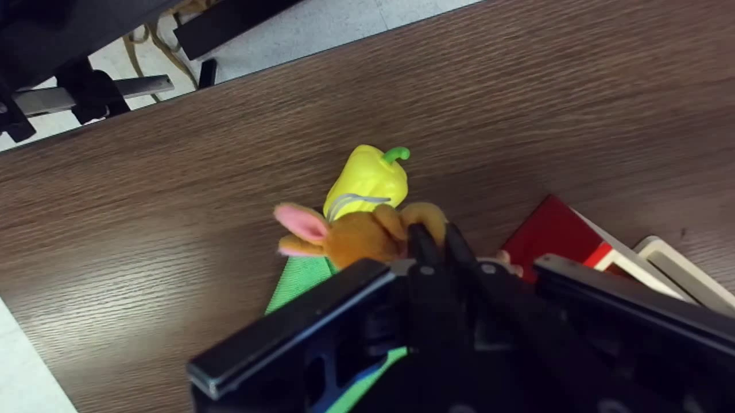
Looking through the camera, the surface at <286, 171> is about 31.3 cm away.
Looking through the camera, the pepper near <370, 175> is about 27.9 cm away.
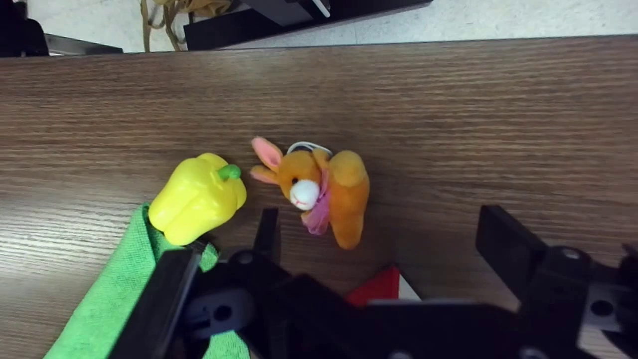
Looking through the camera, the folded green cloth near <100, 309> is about 30.1 cm away.
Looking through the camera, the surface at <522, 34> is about 77.2 cm away.
